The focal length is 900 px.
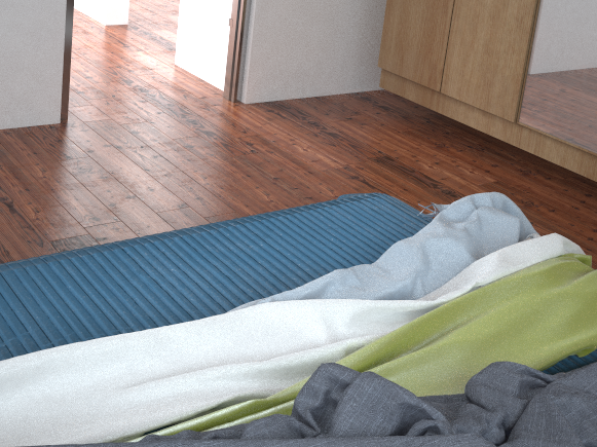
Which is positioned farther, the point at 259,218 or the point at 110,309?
the point at 259,218

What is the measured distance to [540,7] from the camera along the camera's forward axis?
3.56 metres

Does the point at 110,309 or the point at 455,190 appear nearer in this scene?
the point at 110,309

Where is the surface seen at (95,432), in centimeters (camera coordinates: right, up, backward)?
(-32, -32, -150)

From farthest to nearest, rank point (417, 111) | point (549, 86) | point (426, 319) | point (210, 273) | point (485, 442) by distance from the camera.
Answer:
point (417, 111) → point (549, 86) → point (210, 273) → point (426, 319) → point (485, 442)

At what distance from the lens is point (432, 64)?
13.4 ft

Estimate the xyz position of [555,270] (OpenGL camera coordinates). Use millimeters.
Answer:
(592, -104, -2134)

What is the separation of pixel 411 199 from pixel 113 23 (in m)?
2.84

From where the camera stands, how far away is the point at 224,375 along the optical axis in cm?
169

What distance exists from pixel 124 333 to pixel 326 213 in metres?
0.81

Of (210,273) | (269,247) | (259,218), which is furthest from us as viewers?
(259,218)

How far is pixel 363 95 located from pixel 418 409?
11.3 ft

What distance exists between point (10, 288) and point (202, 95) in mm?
2545

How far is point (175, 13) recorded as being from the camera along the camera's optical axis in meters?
6.03

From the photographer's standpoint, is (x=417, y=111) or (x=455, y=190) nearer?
(x=455, y=190)

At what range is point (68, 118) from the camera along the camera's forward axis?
12.7 feet

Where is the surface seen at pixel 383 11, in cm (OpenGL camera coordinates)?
(45, 111, -463)

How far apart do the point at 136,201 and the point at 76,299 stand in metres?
1.23

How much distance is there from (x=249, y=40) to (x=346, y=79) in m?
0.67

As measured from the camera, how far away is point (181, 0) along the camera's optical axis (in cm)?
469

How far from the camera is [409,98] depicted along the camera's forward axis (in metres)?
4.30

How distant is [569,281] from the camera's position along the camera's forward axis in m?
2.12

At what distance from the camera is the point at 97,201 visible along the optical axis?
3132 mm
